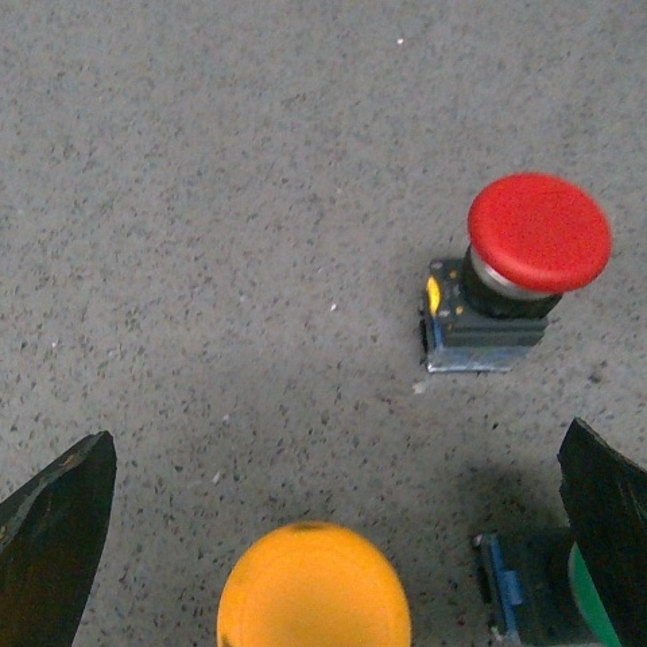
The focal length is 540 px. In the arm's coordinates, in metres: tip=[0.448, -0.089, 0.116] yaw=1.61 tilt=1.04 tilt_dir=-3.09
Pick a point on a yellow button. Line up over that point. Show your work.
Yellow button: pixel (313, 587)
Where the gripper would land: (303, 527)
Error right in the image ≈ -0.002 m
Error up in the image ≈ -0.023 m
Image right, in the arm's axes = (cos(yaw), sin(yaw)) = (cos(1.61), sin(1.61)) = (-0.039, 0.999)
Image up, in the arm's axes = (-sin(yaw), cos(yaw)) = (-0.999, -0.039)
Move = error right × image right + error up × image up = -0.002 × (-0.039, 0.999) + (-0.023) × (-0.999, -0.039) = (0.023, -0.001) m
New position = tip + move = (0.448, -0.089) + (0.023, -0.001) = (0.471, -0.090) m
Length of the move = √(0.023² + (-0.001)²) = 0.023 m
Already lined up (within 0.02 m)? 0.023 ≥ 0.02, so no
